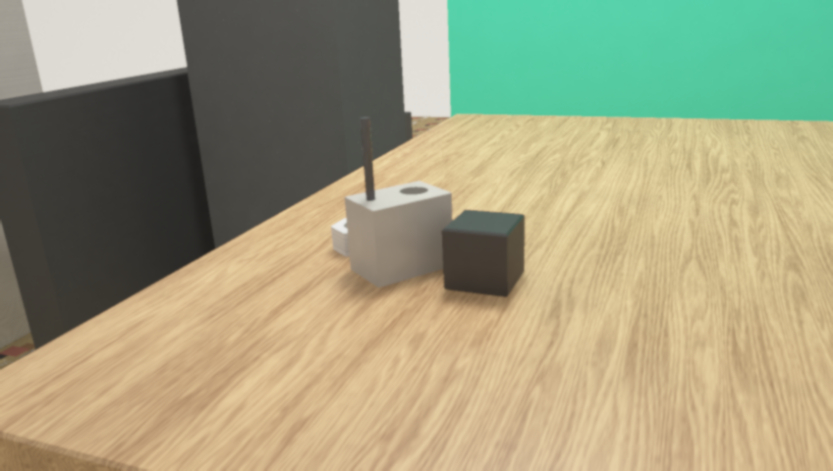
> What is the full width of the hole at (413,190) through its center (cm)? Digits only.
2
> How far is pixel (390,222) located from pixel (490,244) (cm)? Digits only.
7
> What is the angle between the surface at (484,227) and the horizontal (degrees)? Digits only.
1
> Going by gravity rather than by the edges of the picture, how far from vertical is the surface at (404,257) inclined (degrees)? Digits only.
0
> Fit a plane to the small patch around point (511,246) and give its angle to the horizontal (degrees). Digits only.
90
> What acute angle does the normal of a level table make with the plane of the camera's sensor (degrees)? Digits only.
20
